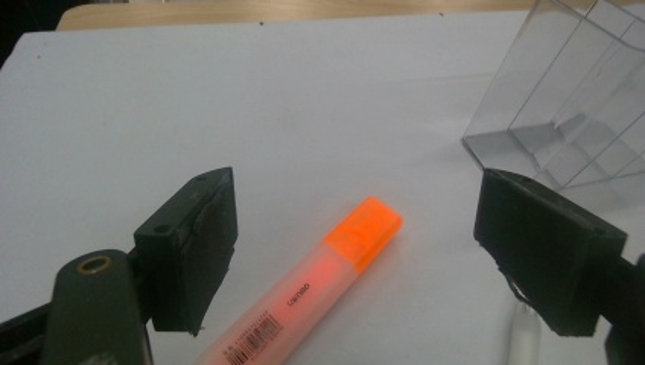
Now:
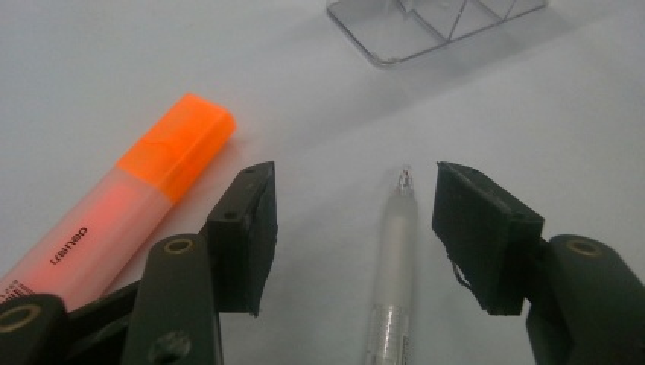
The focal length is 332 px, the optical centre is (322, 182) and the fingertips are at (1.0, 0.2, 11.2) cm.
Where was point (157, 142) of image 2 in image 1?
[352, 230]
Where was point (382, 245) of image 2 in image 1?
[510, 351]
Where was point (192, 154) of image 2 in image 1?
[376, 242]
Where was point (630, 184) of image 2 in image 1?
out of view
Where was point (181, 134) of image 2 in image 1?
[368, 227]
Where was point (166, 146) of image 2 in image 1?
[358, 234]
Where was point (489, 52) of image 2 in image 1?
[597, 204]
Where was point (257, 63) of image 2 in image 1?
[409, 174]
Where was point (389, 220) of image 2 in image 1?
[515, 332]
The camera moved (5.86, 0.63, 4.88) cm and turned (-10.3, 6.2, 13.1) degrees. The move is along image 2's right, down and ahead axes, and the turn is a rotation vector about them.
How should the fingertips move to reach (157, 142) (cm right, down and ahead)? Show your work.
Same point in image 1: (352, 230)
Lens distortion: small
Without the rotation = (352, 230) rotated by (10.3, -6.2, -13.1) degrees = (319, 166)
Parallax in x = 319 - 157 = 162 px
Pixels from centre = 319 - 322 = -3 px
Depth = (focal length × move right - pixels from centre × move ahead) / parallax = (332 × 5.86 - (-3) × 4.88) / 162 = (1945.52 - (-14.64)) / 162 = 1960.16 / 162 = 12.1 cm
Right of the camera = (x - centre x) × depth / focal length = (157 - 322) × 12.1 / 332 = -6.0 cm
Down from the camera = (y - centre y) × depth / focal length = (142 - 182) × 12.1 / 332 = -1.5 cm
From the fingertips = (right, down, depth) - fingertips = (-6.0, -1.5, 12.1) - (1.0, 0.2, 11.2) = (-7.0, -1.7, 0.9) cm
Would the fingertips close on that exact spot? no
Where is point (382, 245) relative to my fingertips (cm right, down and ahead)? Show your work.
Same point in image 1: (510, 351)
Lens distortion: small
Without the rotation = (510, 351) rotated by (10.3, -6.2, -13.1) degrees = (479, 238)
Parallax in x = 479 - 382 = 97 px
Pixels from centre = 479 - 322 = 157 px
Depth = (focal length × move right - pixels from centre × move ahead) / parallax = (332 × 5.86 - 157 × 4.88) / 97 = (1945.52 - 766.16) / 97 = 1179.36 / 97 = 12.2 cm
Right of the camera = (x - centre x) × depth / focal length = (382 - 322) × 12.2 / 332 = 2.2 cm
Down from the camera = (y - centre y) × depth / focal length = (245 - 182) × 12.2 / 332 = 2.3 cm
From the fingertips = (right, down, depth) - fingertips = (2.2, 2.3, 12.2) - (1.0, 0.2, 11.2) = (1.2, 2.1, 1.0) cm
Would the fingertips close on that exact spot? no
